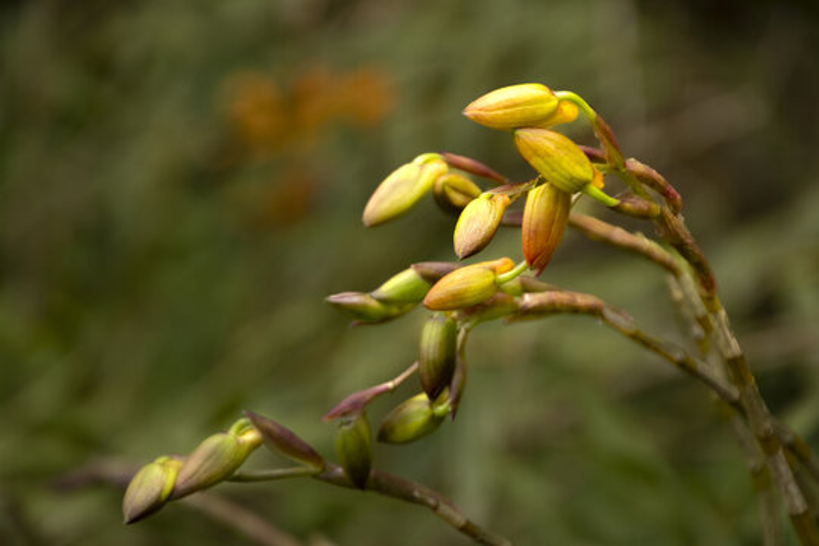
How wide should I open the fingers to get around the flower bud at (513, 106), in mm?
8 mm
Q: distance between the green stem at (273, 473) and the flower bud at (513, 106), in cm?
Around 8.8 cm.
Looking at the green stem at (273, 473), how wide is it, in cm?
Around 0.2 cm, I'd say.
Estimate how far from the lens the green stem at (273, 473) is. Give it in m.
The camera is 0.270 m from the green stem at (273, 473).
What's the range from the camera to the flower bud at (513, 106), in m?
Its depth is about 0.255 m.
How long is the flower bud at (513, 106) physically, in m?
0.018 m or so.
